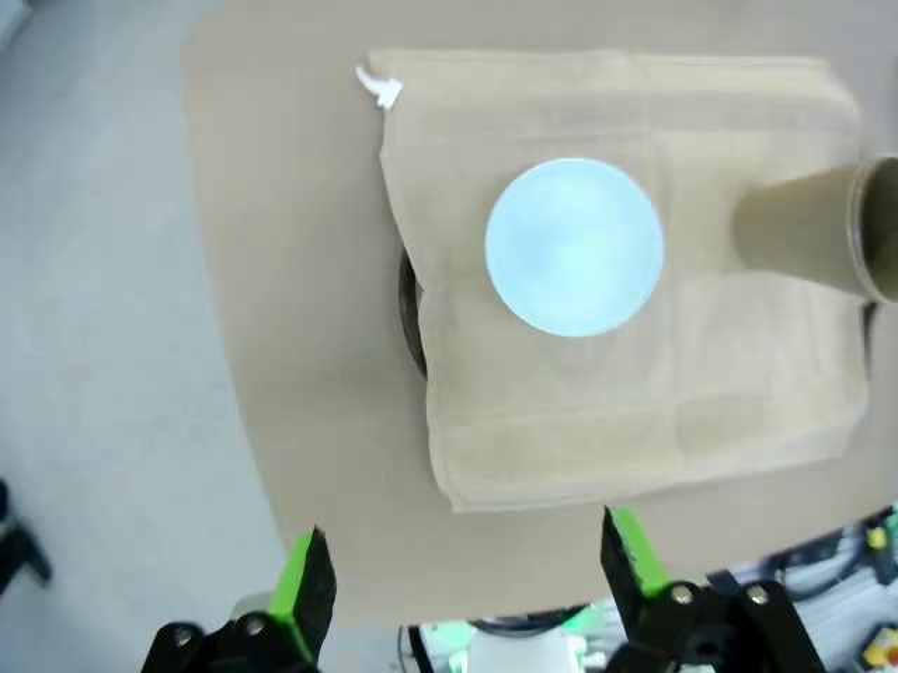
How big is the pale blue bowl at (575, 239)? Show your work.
Actual span ≈ 11.5 cm
Opposite edges: (573, 159), (573, 335)
Span in the image = 335 − 159 = 176 px
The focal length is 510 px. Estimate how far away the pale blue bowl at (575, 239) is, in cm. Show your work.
Depth = focal length × actual span / span in the image = 510 × 11.5 / 176 = 33.3 cm
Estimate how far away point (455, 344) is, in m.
0.38
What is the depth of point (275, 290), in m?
0.38
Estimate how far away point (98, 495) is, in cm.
101.6
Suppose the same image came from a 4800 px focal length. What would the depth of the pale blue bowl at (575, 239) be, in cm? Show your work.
Depth = focal length × actual span / span in the image = 4800 × 11.5 / 176 = 313.6 cm
